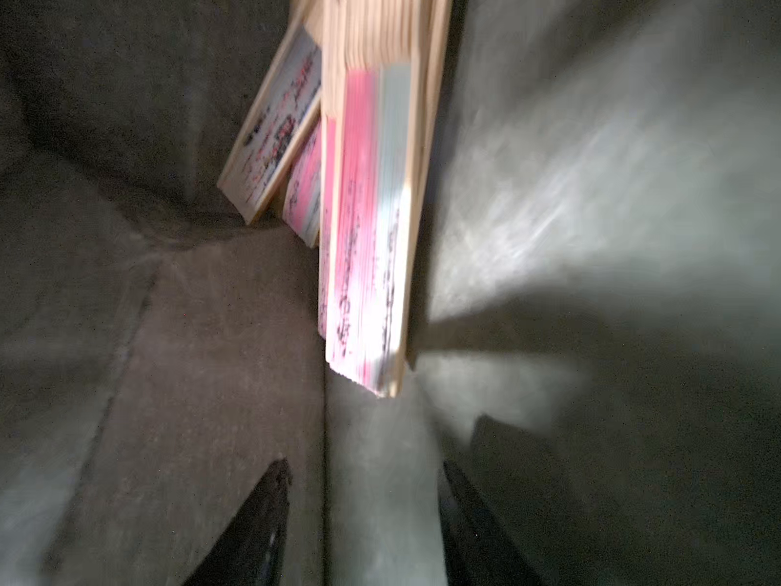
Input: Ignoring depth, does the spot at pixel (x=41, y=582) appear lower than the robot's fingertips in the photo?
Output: yes
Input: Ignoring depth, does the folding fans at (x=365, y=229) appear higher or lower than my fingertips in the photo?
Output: higher
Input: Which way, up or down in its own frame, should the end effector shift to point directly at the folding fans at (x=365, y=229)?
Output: up
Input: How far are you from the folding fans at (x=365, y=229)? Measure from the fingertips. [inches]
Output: 3.1
